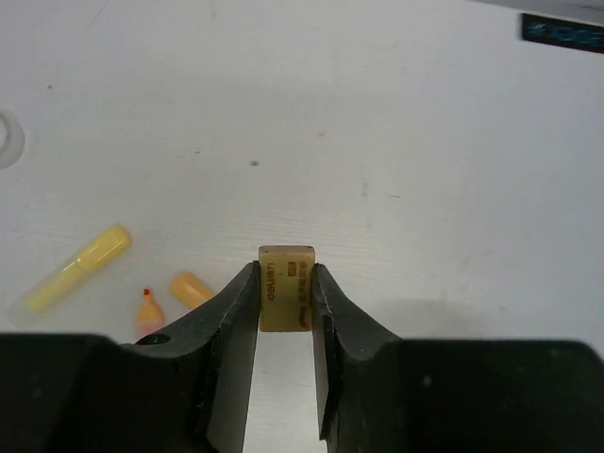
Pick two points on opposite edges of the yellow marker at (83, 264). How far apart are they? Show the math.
Physical size: about 12.8 cm
Opposite edges: (12, 321), (127, 230)
Size in pixels = sqrt((127 - 12)^2 + (321 - 230)^2) = 147 px
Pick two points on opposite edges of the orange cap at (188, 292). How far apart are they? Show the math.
Physical size: about 2.5 cm
Opposite edges: (181, 301), (200, 279)
Size in pixels = sqrt((200 - 181)^2 + (301 - 279)^2) = 29 px
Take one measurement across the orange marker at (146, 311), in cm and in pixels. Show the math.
Physical size: about 2.1 cm
Opposite edges: (137, 313), (160, 309)
Size in pixels = sqrt((160 - 137)^2 + (313 - 309)^2) = 23 px
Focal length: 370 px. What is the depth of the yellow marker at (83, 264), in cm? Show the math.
Distance = focal length * physical size / size in pixels = 370 * 12.8 / 147 = 32.2 cm
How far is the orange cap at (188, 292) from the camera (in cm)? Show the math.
Distance = focal length * physical size / size in pixels = 370 * 2.5 / 29 = 31.9 cm
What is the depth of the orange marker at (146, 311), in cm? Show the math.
Distance = focal length * physical size / size in pixels = 370 * 2.1 / 23 = 33.8 cm
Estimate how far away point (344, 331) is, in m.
0.08
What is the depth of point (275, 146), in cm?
36.1
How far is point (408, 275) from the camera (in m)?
0.36
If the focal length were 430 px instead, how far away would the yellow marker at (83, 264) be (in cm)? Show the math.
Distance = focal length * physical size / size in pixels = 430 * 12.8 / 147 = 37.4 cm
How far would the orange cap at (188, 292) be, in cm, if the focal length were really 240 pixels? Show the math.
Distance = focal length * physical size / size in pixels = 240 * 2.5 / 29 = 20.7 cm
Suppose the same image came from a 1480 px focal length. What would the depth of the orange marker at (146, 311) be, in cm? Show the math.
Distance = focal length * physical size / size in pixels = 1480 * 2.1 / 23 = 135.1 cm
